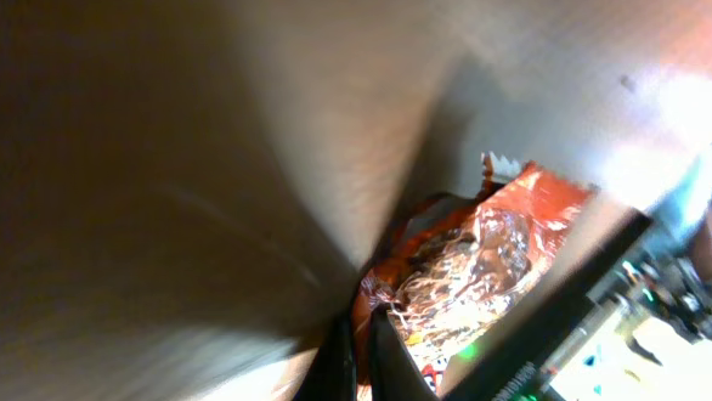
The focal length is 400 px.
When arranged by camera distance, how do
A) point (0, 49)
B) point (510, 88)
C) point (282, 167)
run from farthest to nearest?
point (510, 88), point (282, 167), point (0, 49)

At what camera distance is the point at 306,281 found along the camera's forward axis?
7.6 centimetres

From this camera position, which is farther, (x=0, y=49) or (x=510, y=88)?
(x=510, y=88)

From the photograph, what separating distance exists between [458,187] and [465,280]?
0.075 ft

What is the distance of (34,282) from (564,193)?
0.11 metres

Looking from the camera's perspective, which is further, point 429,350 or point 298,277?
point 429,350

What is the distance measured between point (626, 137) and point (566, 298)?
0.17m

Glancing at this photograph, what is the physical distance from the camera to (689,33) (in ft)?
0.50

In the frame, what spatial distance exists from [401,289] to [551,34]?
65 mm

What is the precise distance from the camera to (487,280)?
10.1 centimetres

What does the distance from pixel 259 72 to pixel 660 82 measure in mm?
182

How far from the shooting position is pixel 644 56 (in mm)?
133

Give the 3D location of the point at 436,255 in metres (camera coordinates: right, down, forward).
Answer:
(0.019, 0.013, 0.092)

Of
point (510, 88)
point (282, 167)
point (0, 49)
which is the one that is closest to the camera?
point (0, 49)

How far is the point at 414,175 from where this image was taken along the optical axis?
0.08 m

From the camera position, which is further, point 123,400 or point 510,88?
point 510,88

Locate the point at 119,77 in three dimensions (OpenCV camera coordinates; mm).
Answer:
(-23, -12, 37)

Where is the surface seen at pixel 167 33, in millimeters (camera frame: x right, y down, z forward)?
(-19, -16, 38)

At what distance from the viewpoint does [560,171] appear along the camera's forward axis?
144mm

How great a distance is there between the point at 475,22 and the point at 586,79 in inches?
2.50

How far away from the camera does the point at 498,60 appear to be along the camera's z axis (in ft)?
0.25

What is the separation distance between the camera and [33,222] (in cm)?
3.9

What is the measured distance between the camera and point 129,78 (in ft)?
0.12
